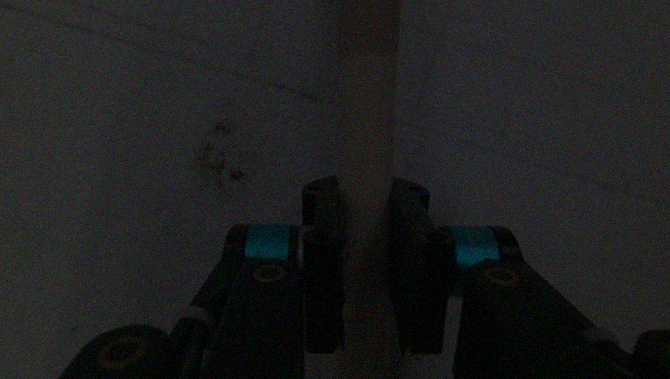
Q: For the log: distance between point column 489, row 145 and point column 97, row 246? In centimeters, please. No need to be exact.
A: Point column 97, row 246 lies at a distance from point column 489, row 145 of about 11 cm.
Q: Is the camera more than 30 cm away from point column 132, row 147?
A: Nope.
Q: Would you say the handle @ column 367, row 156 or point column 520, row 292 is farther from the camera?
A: Of the handle @ column 367, row 156 and point column 520, row 292, the camera is farther from the handle @ column 367, row 156.
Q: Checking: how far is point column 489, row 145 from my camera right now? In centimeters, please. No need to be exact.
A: From the viewpoint of this photo, point column 489, row 145 is 11 cm away.
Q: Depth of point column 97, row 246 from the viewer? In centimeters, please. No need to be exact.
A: The image puts point column 97, row 246 at a depth of 11 cm.
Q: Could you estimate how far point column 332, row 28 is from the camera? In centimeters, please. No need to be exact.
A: Point column 332, row 28 is at a depth of 11 cm.
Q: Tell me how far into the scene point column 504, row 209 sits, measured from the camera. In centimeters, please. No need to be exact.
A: Point column 504, row 209 lies at roughly 11 cm from the camera.
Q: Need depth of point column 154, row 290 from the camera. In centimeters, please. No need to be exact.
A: The camera sees point column 154, row 290 at a depth of 11 cm.
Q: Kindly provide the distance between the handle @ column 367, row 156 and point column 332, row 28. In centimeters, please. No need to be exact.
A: The handle @ column 367, row 156 and point column 332, row 28 are 4 cm apart.
